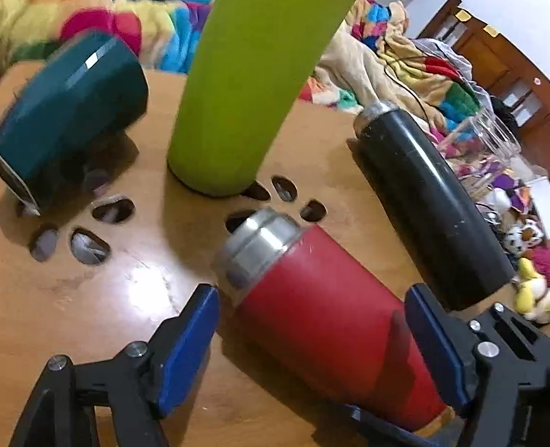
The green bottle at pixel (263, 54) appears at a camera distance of 12cm.
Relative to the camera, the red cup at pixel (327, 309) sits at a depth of 12cm.
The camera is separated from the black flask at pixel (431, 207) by 22cm.
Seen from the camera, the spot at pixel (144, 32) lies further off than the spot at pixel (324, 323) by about 23cm.
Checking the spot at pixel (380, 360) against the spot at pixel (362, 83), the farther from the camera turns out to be the spot at pixel (362, 83).
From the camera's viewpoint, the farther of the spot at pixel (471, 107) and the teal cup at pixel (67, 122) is the spot at pixel (471, 107).
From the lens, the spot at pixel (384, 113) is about 26cm away.
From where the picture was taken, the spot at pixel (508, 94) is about 96cm away.
